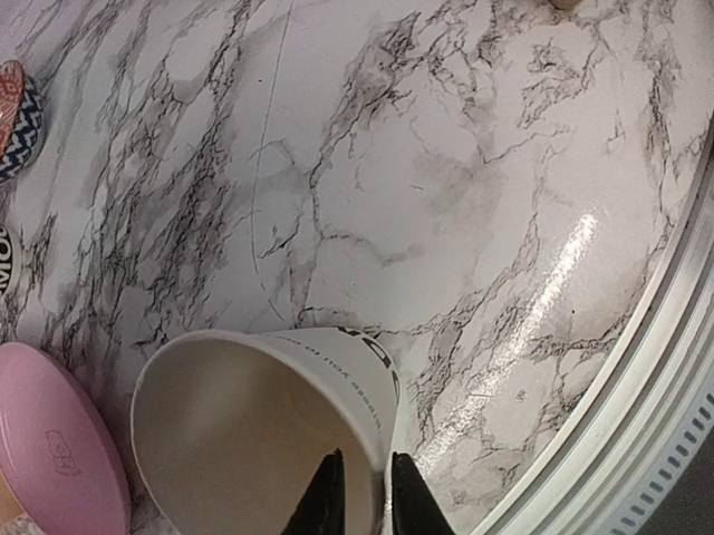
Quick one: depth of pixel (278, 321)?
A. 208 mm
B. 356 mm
A.
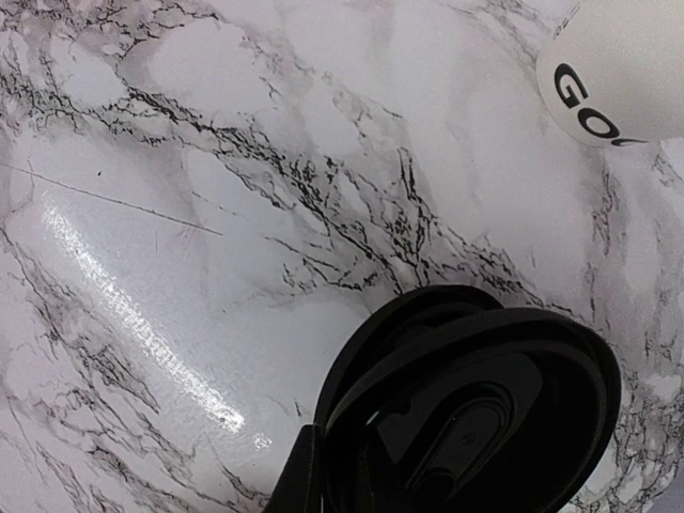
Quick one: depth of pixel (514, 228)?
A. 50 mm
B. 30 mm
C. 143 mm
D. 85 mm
C.
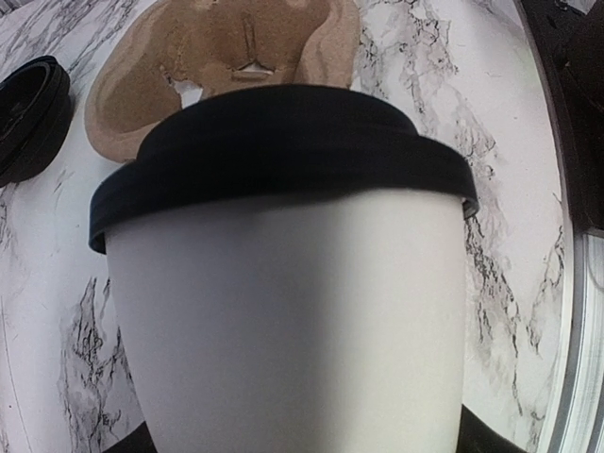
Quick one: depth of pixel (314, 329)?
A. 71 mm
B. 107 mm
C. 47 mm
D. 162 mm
C.
